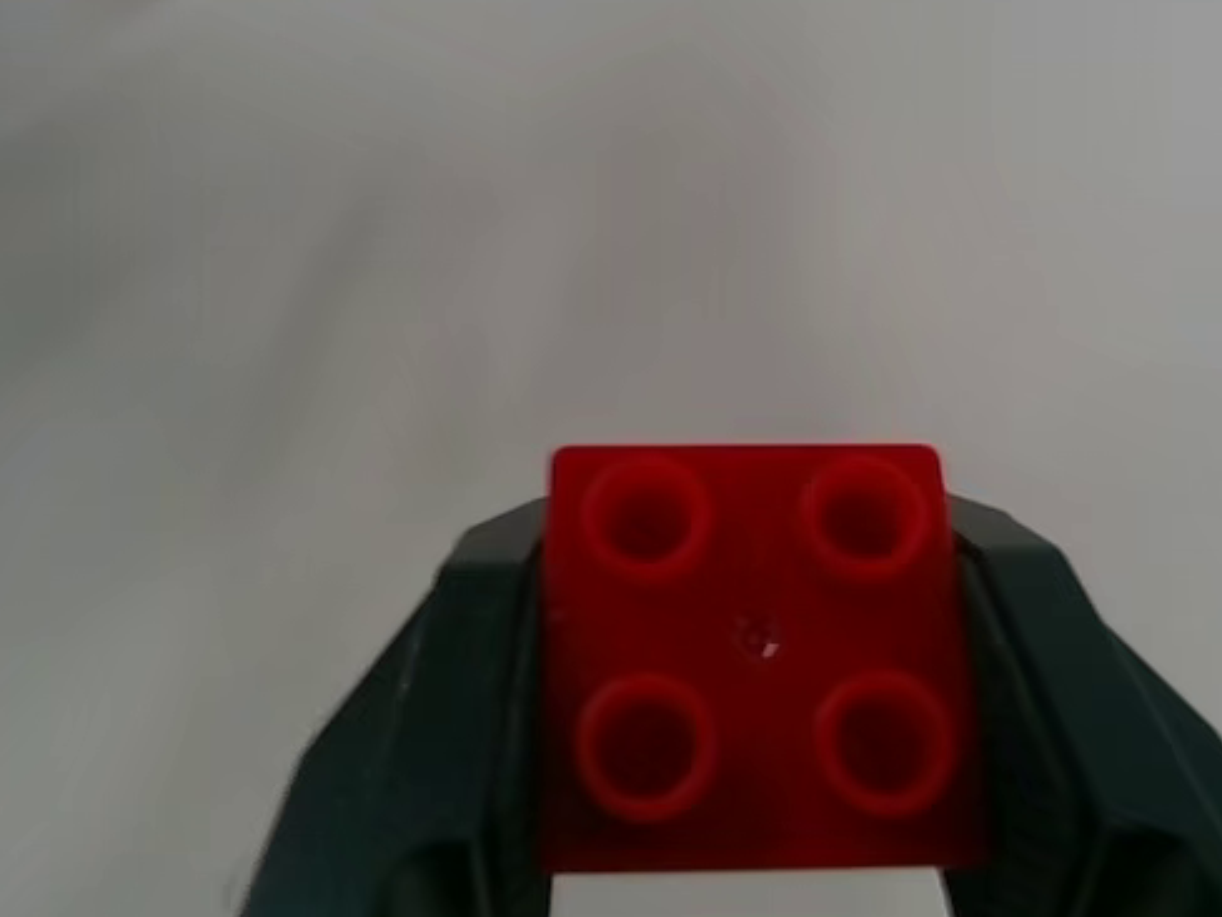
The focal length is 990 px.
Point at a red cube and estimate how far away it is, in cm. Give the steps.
Pixel: (759, 700)
Edge pixels: (762, 447), (762, 868)
Size in pixels = 868 - 447 = 421 px
Actual size: about 3.1 cm
Depth = focal length * actual size / size in pixels = 990 * 3.1 / 421 = 7.3 cm
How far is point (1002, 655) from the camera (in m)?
0.068
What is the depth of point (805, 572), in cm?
7.5
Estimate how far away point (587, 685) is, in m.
0.072
